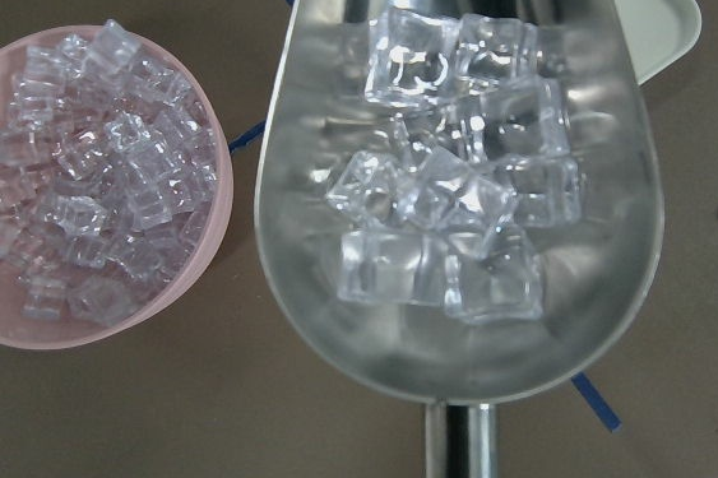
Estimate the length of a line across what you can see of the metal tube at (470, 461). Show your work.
Physical size ≈ 1.4 cm
Edges: (426, 461), (496, 461)
Size in the image = 496 - 426 = 70 px
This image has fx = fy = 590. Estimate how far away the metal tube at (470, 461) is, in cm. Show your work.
Depth = focal length × physical size / size in the image = 590 × 1.4 / 70 = 11.8 cm
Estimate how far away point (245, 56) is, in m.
0.463
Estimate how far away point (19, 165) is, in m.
0.399
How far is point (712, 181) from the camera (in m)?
0.418
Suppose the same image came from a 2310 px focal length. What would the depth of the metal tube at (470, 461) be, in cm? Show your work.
Depth = focal length × physical size / size in the image = 2310 × 1.4 / 70 = 46.2 cm
